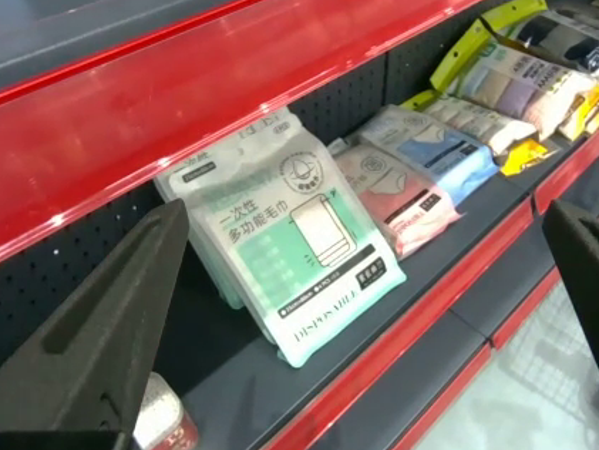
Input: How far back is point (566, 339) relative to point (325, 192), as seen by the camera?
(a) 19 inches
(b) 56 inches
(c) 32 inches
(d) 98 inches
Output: a
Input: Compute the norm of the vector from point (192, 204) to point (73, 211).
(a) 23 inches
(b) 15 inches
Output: b
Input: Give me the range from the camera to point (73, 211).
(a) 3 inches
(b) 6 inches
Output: b
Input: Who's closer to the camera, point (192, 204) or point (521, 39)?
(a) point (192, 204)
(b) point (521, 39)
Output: a
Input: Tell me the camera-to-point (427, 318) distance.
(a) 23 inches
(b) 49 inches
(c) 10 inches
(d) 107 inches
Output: a
